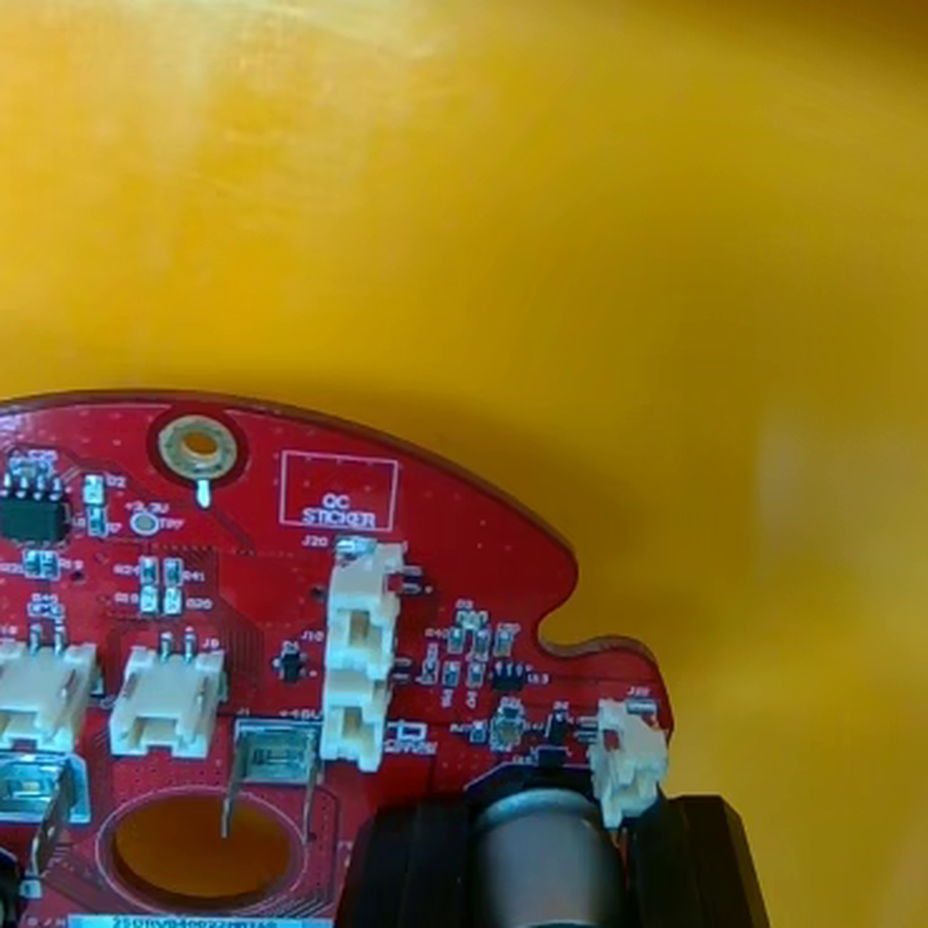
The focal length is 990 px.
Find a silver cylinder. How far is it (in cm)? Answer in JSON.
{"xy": [546, 901], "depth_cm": 8.9}
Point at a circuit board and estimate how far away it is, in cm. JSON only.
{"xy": [313, 627], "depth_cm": 9.6}
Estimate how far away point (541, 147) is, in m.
0.10
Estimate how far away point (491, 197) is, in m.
0.10
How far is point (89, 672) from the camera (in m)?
0.09
